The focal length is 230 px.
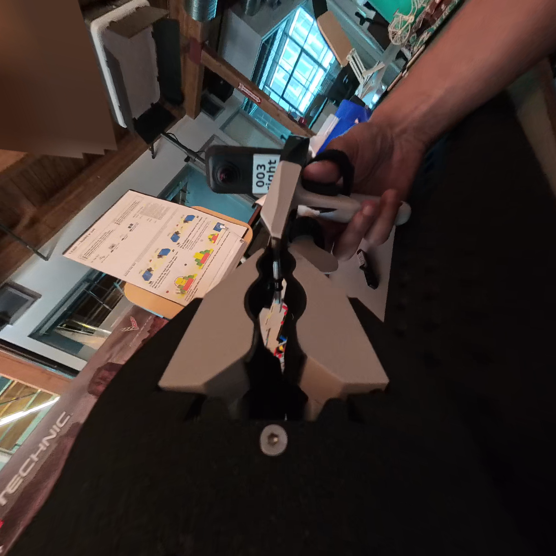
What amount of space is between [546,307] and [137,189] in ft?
16.119

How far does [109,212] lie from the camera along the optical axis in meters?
0.729

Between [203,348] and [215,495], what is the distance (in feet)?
0.126

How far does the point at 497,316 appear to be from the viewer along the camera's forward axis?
0.354ft

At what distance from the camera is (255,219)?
2.359 m

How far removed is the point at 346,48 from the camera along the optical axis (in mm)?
1273

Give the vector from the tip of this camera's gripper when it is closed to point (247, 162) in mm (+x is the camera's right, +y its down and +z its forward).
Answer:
(-31, -101, 79)

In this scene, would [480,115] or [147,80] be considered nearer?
[480,115]

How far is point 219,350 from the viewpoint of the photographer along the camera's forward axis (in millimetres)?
74

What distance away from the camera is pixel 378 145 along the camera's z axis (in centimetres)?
19.7

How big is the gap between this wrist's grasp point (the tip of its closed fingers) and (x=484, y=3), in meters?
0.251

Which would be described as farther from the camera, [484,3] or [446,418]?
[484,3]

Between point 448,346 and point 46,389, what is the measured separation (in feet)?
9.436

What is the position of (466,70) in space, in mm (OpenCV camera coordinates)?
(152, -167, 187)

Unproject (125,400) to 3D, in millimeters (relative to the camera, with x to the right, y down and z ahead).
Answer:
(-40, 32, 60)

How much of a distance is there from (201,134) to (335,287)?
19.068ft

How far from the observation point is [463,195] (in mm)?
168

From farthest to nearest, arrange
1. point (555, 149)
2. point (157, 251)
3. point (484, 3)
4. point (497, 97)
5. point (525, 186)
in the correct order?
point (157, 251)
point (497, 97)
point (484, 3)
point (555, 149)
point (525, 186)

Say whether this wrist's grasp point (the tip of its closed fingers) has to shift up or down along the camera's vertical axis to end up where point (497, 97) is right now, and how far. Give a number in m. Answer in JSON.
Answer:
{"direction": "up", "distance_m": 0.145}

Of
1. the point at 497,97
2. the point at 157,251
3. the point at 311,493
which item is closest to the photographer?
the point at 311,493

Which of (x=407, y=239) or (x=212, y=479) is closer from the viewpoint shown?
(x=212, y=479)

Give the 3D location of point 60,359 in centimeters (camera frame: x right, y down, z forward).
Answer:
(-282.8, 106.2, 304.0)

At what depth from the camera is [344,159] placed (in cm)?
15.3

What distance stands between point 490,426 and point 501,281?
66mm

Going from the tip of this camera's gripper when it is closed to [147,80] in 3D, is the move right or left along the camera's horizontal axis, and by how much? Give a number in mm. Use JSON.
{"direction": "left", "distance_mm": 424}

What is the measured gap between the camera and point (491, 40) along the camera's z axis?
177 mm

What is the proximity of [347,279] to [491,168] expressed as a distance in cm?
17.6
